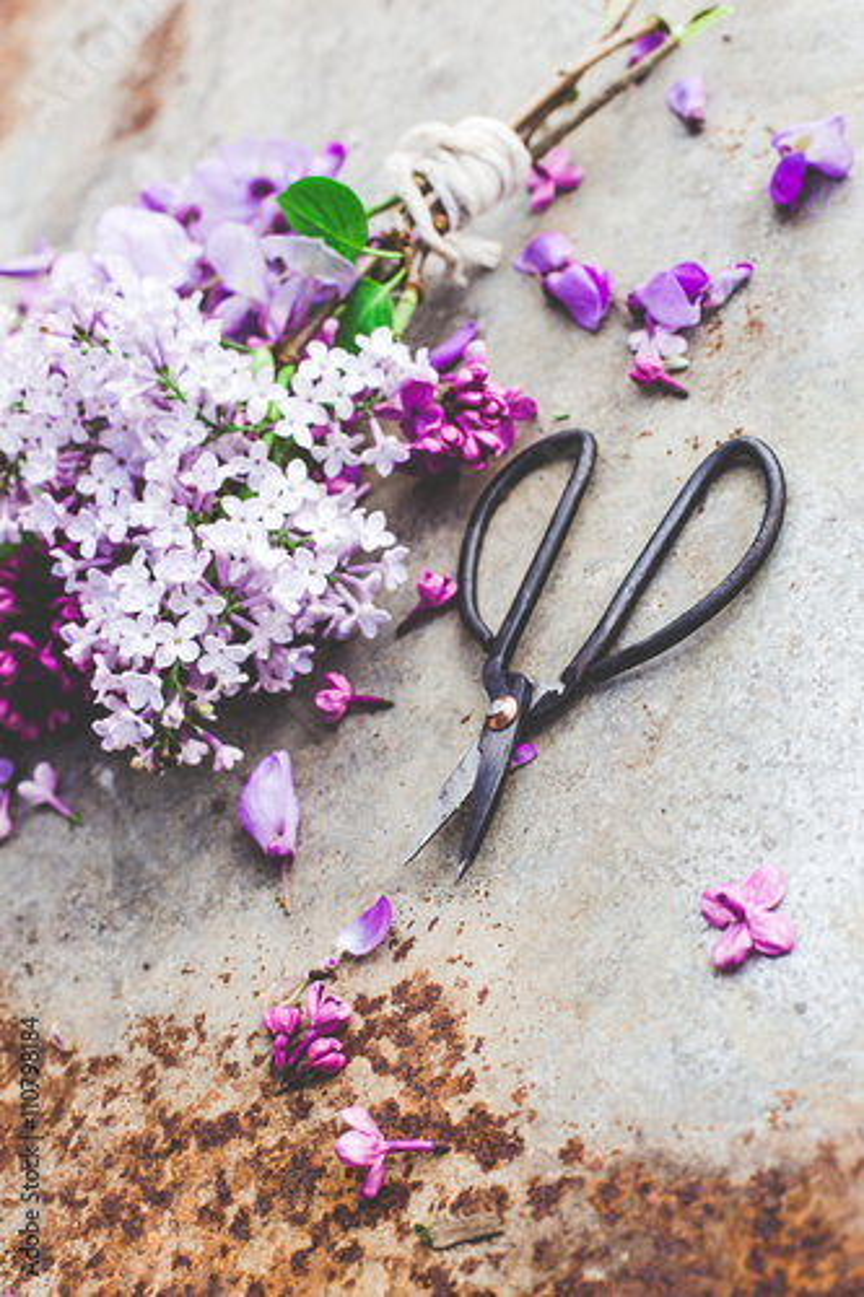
The distance between the lens and the vintage metal scissors at column 595, row 654 is thirty-two centimetres.
The violet flower cluster at column 675, row 315 lies at roughly thirty-six centimetres from the camera.
The estimated depth of the scissor handle loop at column 655, row 556 from the camera is thirty-three centimetres.
Of the scissor blade at column 491, row 779 and the white twine at column 457, row 182, nearest the camera position is the scissor blade.
The distance from the single small flower at column 273, row 810 to the white twine at column 457, row 182 is fourteen centimetres.
